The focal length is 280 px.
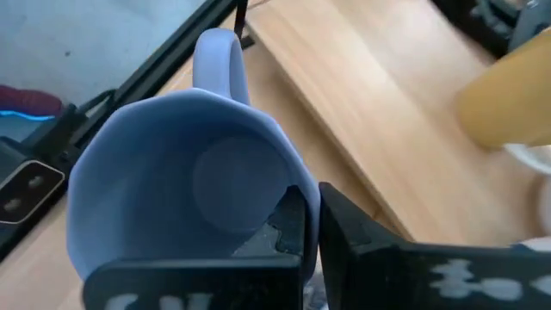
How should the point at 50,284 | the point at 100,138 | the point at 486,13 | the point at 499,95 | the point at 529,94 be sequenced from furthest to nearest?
the point at 486,13 > the point at 499,95 > the point at 529,94 > the point at 50,284 > the point at 100,138

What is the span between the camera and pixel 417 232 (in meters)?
0.230

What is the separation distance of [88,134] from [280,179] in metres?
0.177

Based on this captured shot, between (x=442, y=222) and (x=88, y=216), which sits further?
(x=442, y=222)

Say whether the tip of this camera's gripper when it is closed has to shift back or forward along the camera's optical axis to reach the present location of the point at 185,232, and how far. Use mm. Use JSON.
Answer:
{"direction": "forward", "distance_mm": 24}

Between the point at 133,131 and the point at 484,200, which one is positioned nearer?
the point at 133,131

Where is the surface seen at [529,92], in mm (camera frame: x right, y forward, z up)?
(201, 217, 49)

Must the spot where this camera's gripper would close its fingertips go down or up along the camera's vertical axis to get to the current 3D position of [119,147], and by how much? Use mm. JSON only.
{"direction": "up", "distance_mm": 21}

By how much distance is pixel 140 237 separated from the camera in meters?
0.114

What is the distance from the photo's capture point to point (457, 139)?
10.52 inches

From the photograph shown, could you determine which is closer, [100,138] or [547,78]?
[100,138]

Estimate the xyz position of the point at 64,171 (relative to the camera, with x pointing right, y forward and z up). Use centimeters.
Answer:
(-15.0, 19.6, -1.2)

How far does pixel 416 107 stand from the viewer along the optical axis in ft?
0.870

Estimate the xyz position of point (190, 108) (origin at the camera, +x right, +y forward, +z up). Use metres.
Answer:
(-0.029, 0.095, 0.015)

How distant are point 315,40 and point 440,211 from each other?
18.8 cm

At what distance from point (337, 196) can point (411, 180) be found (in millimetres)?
179

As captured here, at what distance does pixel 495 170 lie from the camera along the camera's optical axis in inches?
10.49

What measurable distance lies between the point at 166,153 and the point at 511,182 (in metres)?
0.314

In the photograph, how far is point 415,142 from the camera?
0.831 ft

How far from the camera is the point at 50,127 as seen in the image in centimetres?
17.9

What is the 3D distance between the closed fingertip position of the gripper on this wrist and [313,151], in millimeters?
166

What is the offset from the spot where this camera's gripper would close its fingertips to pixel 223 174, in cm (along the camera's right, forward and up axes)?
(-3.6, 3.0, 0.8)

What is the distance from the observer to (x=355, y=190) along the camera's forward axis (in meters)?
0.271

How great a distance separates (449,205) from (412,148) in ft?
0.193

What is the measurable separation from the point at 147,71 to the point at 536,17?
0.493 m

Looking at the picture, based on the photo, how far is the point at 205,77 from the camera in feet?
0.320

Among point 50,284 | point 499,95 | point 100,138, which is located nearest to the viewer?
point 100,138
